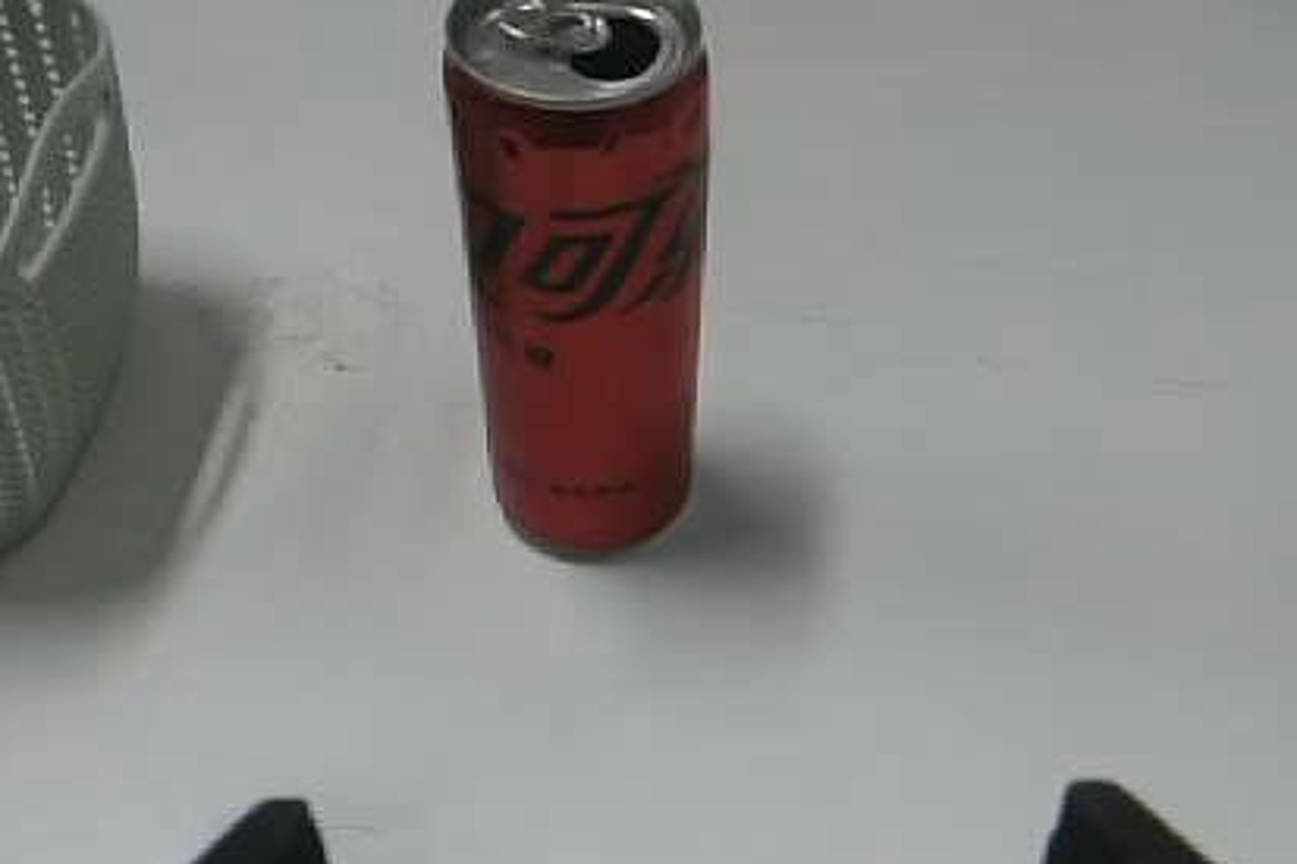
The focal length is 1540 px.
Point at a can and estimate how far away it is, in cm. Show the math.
Location: (579, 58)
Endpoints: (468, 261), (700, 249)
Span in the image = √((700 − 468)² + (261 − 249)²) = 232 px
Physical span ≈ 5.1 cm
Depth = focal length × physical span / span in the image = 1540 × 5.1 / 232 = 33.9 cm
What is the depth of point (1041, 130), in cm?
53.3
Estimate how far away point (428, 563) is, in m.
0.403
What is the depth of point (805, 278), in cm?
48.1
